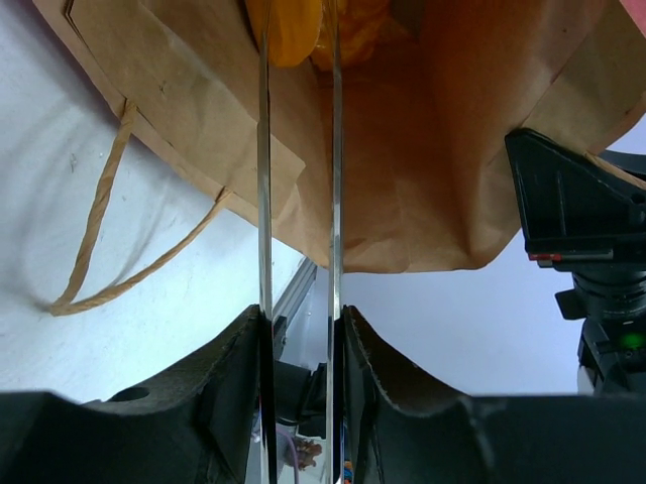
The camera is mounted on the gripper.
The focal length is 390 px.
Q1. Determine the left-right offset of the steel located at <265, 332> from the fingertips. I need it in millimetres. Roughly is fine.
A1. left: 13 mm

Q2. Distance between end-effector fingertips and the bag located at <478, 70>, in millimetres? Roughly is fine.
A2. 228 mm

